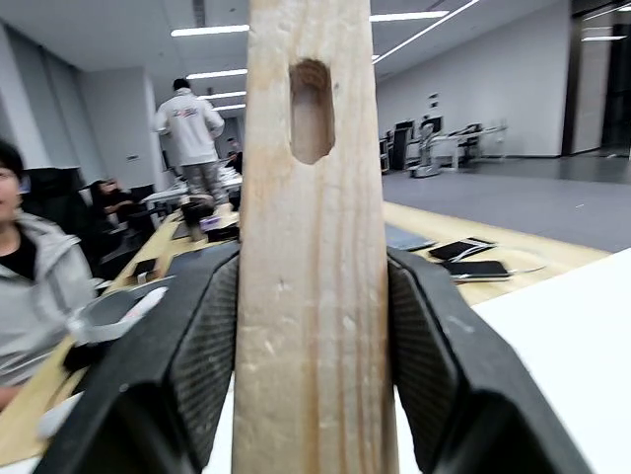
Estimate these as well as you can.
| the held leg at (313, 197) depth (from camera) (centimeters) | 8 |
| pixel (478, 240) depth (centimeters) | 83 |
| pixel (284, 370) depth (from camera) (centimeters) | 7 |
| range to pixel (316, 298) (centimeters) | 8 |
